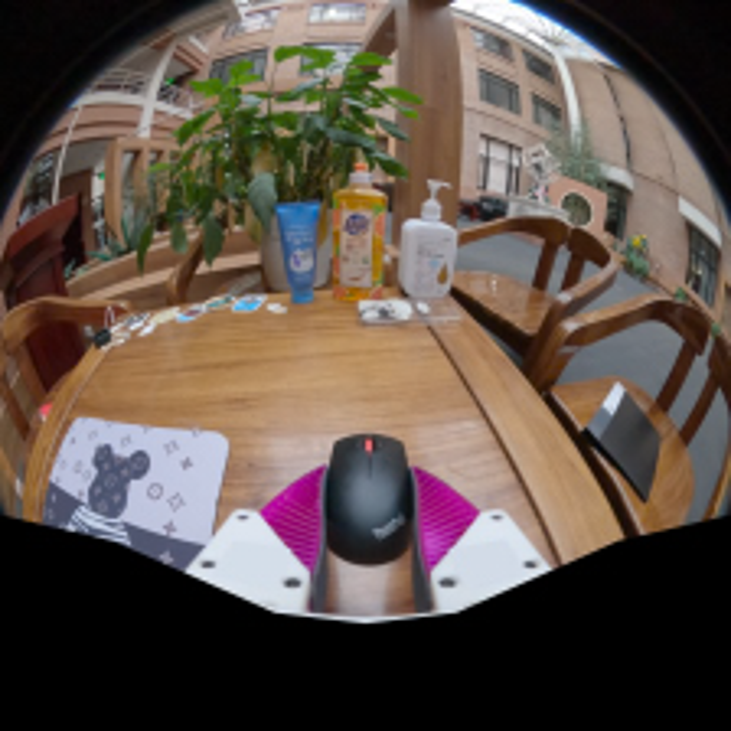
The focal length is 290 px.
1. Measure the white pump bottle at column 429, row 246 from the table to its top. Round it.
About 0.14 meters
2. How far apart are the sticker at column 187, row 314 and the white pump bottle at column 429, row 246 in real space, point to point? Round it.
About 0.42 meters
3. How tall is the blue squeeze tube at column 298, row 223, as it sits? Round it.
About 0.15 meters
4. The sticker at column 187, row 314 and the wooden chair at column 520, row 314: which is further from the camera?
The wooden chair
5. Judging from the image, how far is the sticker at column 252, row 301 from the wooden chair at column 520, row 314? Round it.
About 0.80 meters
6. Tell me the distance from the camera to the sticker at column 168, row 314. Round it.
About 0.42 meters
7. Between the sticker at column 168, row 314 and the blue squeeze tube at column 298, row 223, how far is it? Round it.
About 0.29 meters
